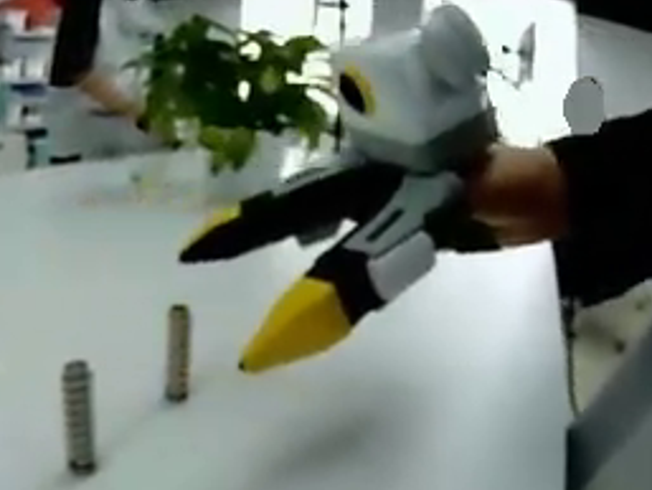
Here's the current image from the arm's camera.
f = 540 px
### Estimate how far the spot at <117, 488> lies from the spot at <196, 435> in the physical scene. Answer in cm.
6 cm.

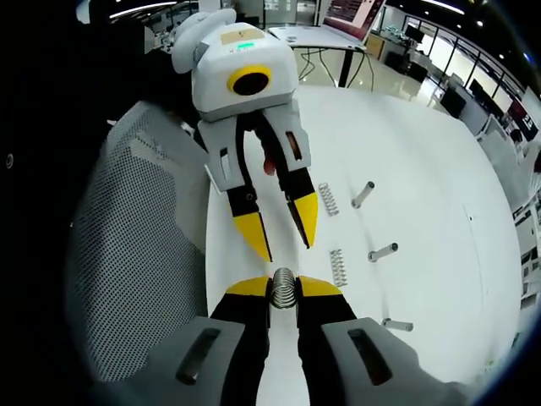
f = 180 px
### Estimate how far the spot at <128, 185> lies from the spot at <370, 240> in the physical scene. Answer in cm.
34 cm.

